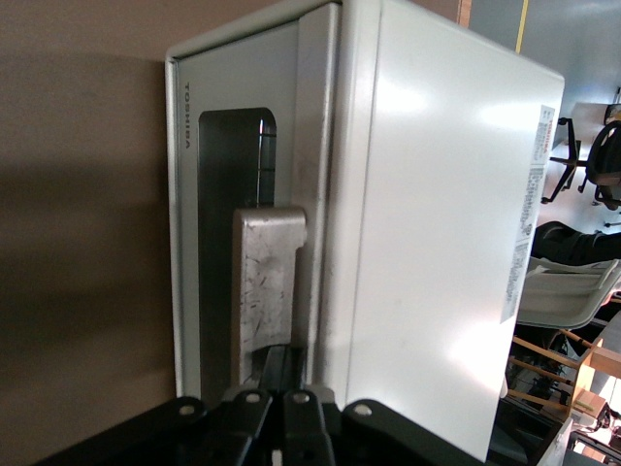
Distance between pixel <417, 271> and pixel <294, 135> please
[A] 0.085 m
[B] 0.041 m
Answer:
[A] 0.085 m
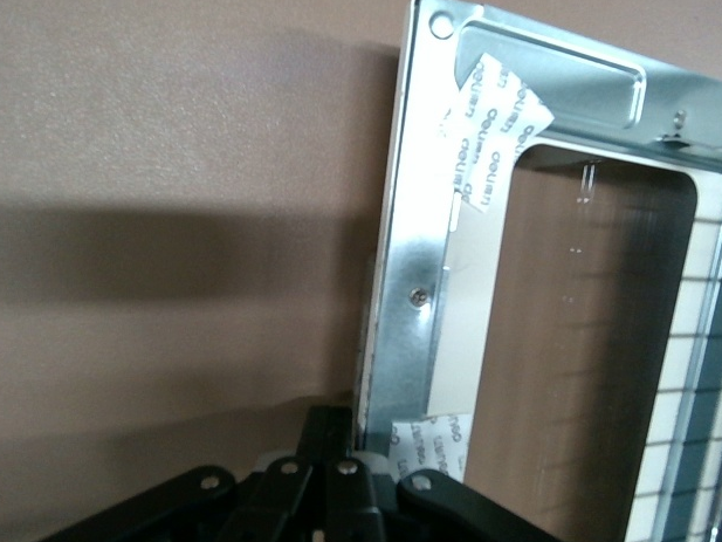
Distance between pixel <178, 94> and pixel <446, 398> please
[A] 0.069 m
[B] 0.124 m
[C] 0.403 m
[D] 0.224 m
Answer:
[B] 0.124 m
